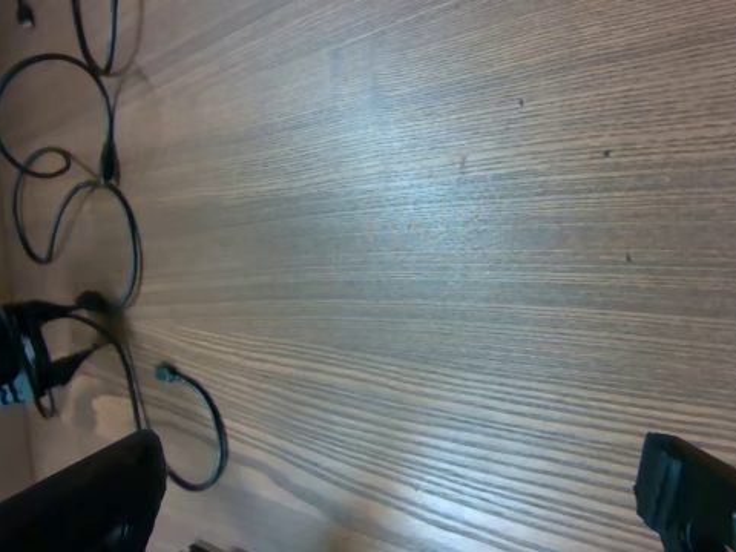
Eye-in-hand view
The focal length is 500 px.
Q1. Please identify which of the spot at (275, 117) and the spot at (497, 351) is nearest the camera.
A1. spot at (497, 351)

Q2. the depth at the spot at (197, 57) in cm? Just the number.
A2. 45.3

Q3. What distance separates the spot at (316, 448) from the camera in cm? Just the number.
A3. 41.0

